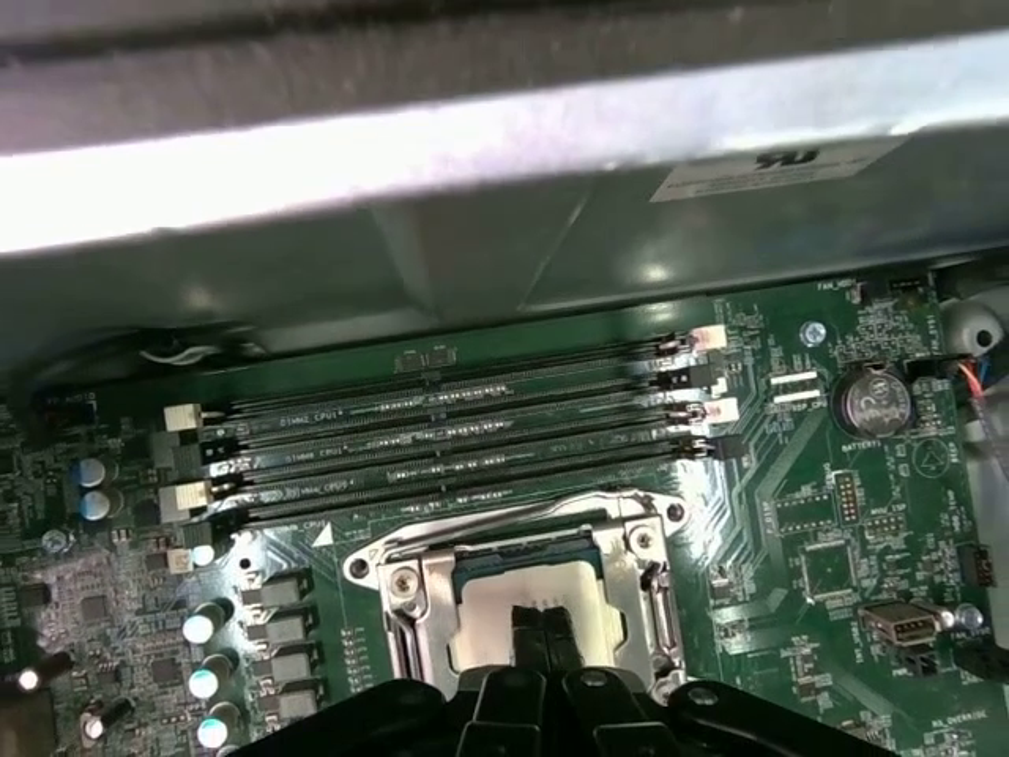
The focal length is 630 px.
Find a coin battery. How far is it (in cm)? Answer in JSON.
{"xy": [878, 404], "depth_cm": 18.7}
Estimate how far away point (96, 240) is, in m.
0.035
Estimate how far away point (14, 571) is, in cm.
17.3
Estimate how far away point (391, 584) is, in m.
0.174
